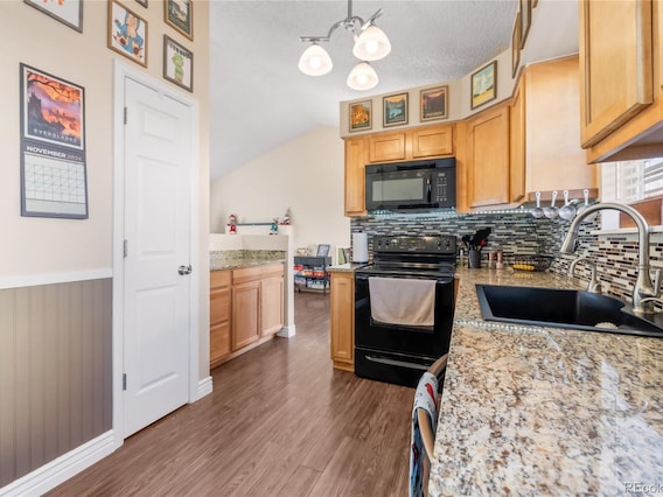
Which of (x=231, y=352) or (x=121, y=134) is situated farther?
(x=231, y=352)

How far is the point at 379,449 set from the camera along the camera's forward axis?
1.78m

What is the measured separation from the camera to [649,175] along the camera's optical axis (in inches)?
56.8

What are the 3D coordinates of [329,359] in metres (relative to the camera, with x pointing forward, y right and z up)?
(3.07, -0.02, -1.02)

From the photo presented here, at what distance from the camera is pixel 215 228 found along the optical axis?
8.48 m

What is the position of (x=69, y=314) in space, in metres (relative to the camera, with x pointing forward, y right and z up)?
(1.54, -1.22, -0.31)

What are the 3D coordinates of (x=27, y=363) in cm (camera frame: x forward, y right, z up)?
(139, -128, -48)

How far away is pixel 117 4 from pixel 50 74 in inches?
22.8

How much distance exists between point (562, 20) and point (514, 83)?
0.72m

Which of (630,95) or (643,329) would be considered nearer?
(630,95)

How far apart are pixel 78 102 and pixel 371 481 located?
2237 millimetres

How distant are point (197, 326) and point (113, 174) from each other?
1.10 meters

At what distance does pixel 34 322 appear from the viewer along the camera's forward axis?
1.41 m

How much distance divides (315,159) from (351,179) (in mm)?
4169

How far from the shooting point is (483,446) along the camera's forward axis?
419 millimetres

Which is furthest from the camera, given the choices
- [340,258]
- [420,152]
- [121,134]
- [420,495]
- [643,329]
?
[340,258]

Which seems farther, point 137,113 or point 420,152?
point 420,152

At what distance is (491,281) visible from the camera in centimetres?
194

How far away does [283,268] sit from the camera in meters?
3.88

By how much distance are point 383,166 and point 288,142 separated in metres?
4.85

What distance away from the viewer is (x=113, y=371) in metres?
1.74

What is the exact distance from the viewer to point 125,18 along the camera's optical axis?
1.77m

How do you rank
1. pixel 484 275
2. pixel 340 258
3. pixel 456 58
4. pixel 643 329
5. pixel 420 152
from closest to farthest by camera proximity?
pixel 643 329 < pixel 484 275 < pixel 420 152 < pixel 456 58 < pixel 340 258
